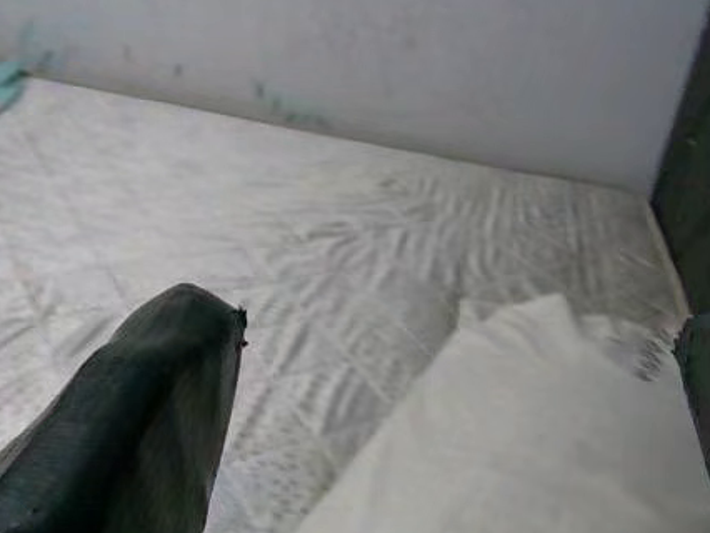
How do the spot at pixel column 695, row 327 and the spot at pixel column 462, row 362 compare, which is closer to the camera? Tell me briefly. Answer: Going with the spot at pixel column 695, row 327.
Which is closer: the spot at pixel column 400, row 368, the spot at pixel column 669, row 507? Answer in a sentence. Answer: The spot at pixel column 669, row 507 is closer.
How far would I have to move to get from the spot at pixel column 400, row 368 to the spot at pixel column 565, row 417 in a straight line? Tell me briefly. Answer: About 30.4 cm, straight-line.
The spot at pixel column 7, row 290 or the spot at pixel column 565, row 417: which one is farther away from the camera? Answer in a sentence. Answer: The spot at pixel column 7, row 290 sits farther back.
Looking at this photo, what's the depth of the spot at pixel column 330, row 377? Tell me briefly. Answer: 73.8 cm.
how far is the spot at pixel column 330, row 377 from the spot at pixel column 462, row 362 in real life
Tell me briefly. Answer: Straight line: 19.5 cm.
